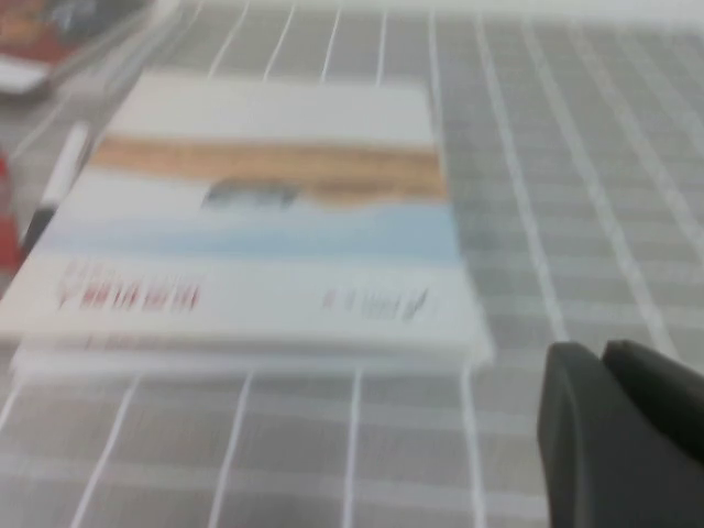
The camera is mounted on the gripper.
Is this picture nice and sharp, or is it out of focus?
Blurry and out of focus

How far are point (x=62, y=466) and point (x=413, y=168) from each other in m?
0.250 metres.

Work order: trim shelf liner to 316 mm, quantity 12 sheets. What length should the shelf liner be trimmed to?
316 mm

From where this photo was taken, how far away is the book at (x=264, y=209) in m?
0.364 metres.

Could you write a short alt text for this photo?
A blurry view of a book with a pale cover lying on a grey surface with a grid of white lines.

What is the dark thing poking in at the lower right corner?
It looks like part of the gripper that the camera is mounted on.

